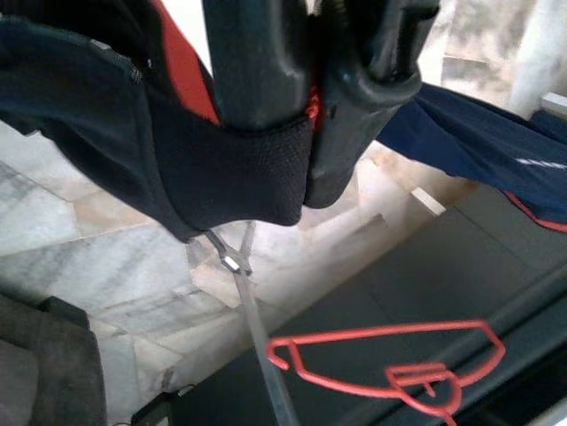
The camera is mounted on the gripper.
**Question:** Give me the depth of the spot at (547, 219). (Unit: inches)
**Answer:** roughly 17.3 inches

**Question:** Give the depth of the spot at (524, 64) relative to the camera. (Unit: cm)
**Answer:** roughly 119.3 centimeters

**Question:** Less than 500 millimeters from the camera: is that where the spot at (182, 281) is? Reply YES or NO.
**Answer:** NO

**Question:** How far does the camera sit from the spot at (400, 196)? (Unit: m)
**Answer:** roughly 1.352 meters

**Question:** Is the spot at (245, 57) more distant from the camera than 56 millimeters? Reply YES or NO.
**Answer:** YES

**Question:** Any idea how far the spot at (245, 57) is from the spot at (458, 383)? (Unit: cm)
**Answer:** roughly 54.2 centimeters

